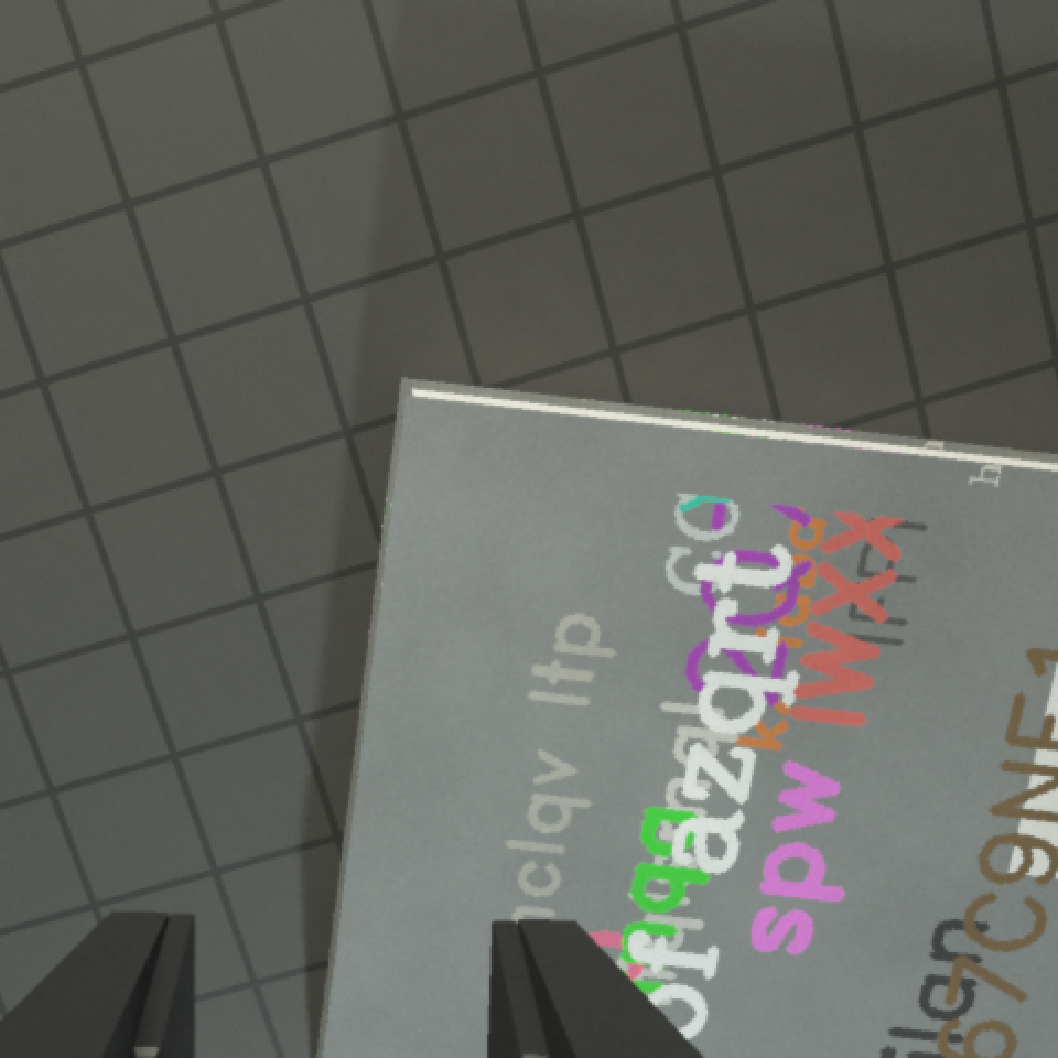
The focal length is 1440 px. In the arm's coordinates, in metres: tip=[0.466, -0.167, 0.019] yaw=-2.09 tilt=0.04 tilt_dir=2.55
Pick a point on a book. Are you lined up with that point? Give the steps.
Book: pixel (812, 737)
Spot straight below the gripper: (349, 637)
Offset right in the picture ~ 0.072 m
Offset up in the picture ~ -0.007 m
Picture right, in the arm's axes = (cos(yaw), sin(yaw)) = (cos(-2.09), sin(-2.09)) = (-0.496, -0.868)
Picture up, in the arm's axes = (-sin(yaw), cos(yaw)) = (0.868, -0.496)
Move = offset right * picture right + offset up * picture up = 0.072 * (-0.496, -0.868) + (-0.007) * (0.868, -0.496) = (-0.042, -0.059) m
Target = tip + move = (0.466, -0.167) + (-0.042, -0.059) = (0.424, -0.226) m
Length of the move = sqrt((-0.042)**2 + (-0.059)**2) = 0.072 m
Lined up (within 0.02 m)? 0.072 >= 0.02, so no
